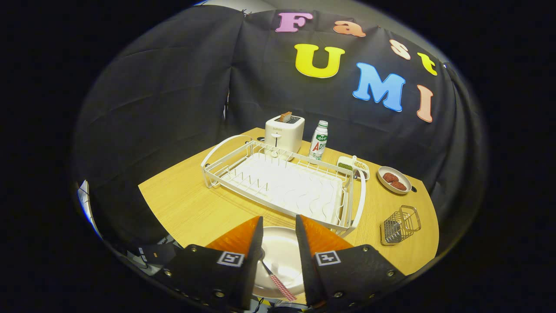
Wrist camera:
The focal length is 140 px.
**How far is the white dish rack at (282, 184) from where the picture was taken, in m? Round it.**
Around 0.42 m.

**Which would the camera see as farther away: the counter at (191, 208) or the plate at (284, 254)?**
That would be the counter.

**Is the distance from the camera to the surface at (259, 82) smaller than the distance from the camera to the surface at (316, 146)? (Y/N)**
N.

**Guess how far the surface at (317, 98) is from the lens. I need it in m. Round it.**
I'd estimate 0.81 m.

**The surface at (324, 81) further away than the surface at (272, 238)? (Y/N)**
Y.

